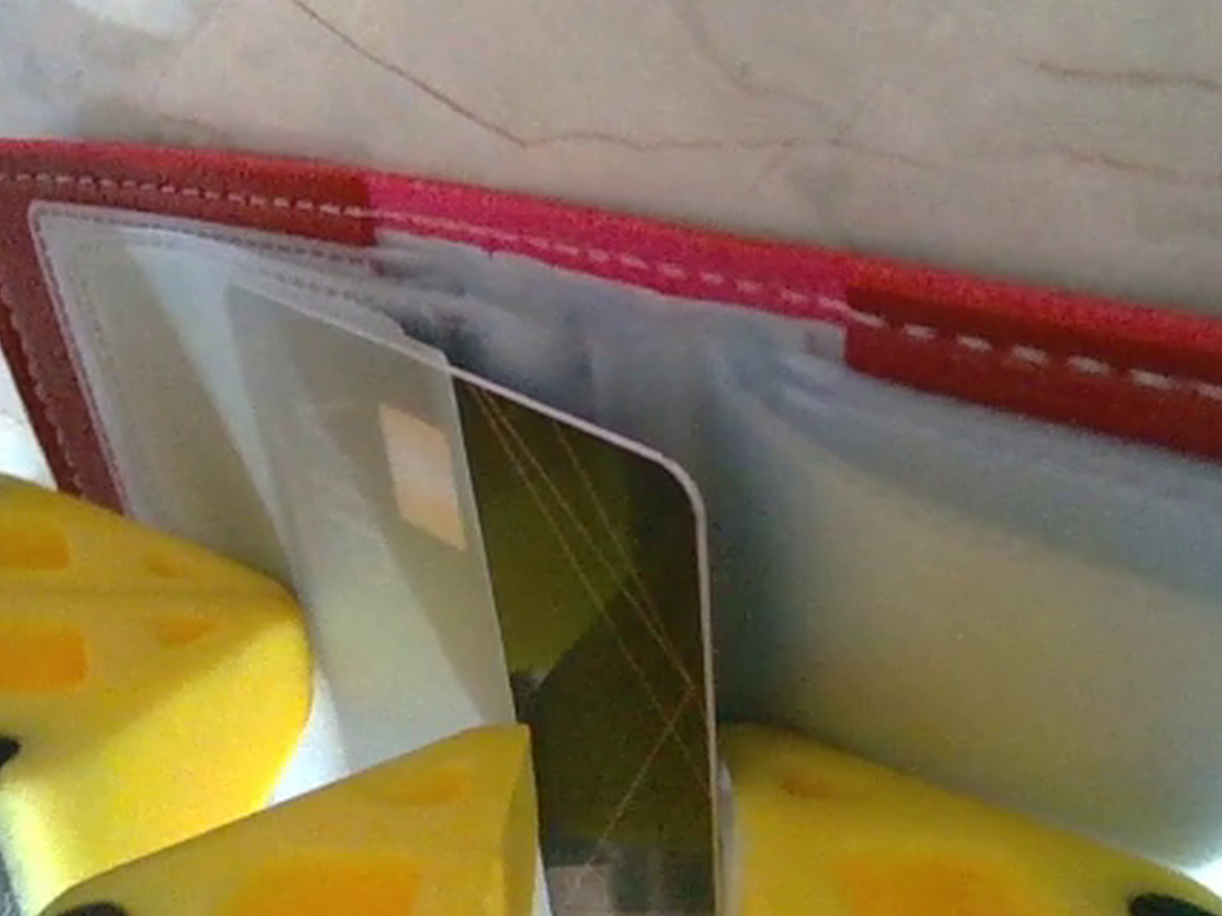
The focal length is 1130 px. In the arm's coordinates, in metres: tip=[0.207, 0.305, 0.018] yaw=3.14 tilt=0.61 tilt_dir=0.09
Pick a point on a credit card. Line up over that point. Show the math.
Credit card: at (608, 611)
Spot straight below the gripper: (622, 783)
Offset right in the image ≈ 0.000 m
Offset up in the image ≈ 0.020 m
Image right, in the arm's axes = (cos(yaw), sin(yaw)) = (cos(3.14), sin(3.14)) = (-1.000, 0.002)
Image up, in the arm's axes = (-sin(yaw), cos(yaw)) = (-0.002, -1.000)
Move = offset right × image right + offset up × image up = 0.000 × (-1.000, 0.002) + 0.020 × (-0.002, -1.000) = (0.000, -0.020) m
Target = tip + move = (0.207, 0.305) + (0.000, -0.020) = (0.207, 0.285) m
Distance to move = √(0.000² + (-0.020)²) = 0.02000 m
Lined up before the move (within 0.02 m)? 0.02000 ≥ 0.02, so no
